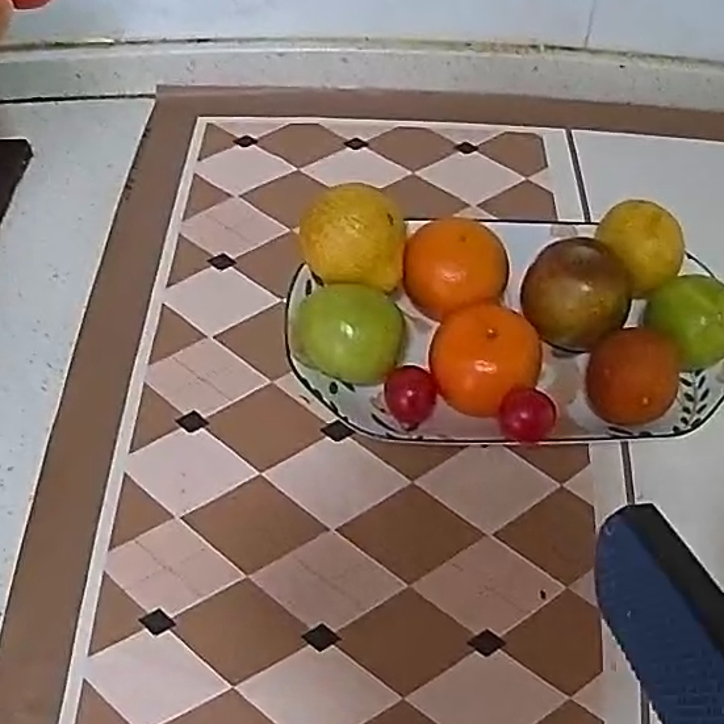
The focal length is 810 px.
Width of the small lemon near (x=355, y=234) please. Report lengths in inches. ~2.4 inches
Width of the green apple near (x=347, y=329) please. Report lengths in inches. ~2.5 inches
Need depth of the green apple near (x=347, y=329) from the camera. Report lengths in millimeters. ~431 millimeters
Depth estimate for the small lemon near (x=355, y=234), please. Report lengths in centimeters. ~44.6 centimeters
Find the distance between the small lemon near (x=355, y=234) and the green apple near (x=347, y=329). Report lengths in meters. ~0.054 meters
